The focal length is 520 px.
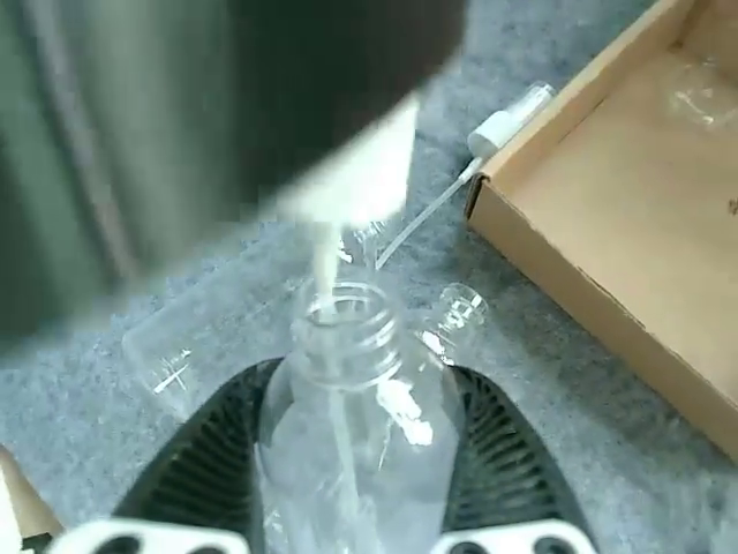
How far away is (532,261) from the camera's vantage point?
0.204 metres

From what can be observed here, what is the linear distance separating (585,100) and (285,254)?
14.4 centimetres

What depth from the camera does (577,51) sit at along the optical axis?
0.848ft

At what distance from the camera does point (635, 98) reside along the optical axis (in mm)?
248

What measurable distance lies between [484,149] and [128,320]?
0.551 ft

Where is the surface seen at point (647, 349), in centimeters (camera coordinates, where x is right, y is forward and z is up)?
(9.3, 18.4, -2.5)

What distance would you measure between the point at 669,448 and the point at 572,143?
135 mm

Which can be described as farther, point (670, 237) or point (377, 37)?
point (670, 237)

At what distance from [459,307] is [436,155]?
74 mm

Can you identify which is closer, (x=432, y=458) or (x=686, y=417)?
(x=432, y=458)

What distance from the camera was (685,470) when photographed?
197 millimetres

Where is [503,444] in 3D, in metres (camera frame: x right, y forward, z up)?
(0.023, 0.098, -0.032)

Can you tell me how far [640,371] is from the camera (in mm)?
202

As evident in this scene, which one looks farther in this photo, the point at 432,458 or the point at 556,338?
the point at 556,338

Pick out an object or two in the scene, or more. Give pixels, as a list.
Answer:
- clear open bottle (347, 463)

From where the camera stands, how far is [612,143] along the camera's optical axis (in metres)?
0.241

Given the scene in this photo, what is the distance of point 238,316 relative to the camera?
21.9 cm

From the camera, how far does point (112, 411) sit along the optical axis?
0.208 metres
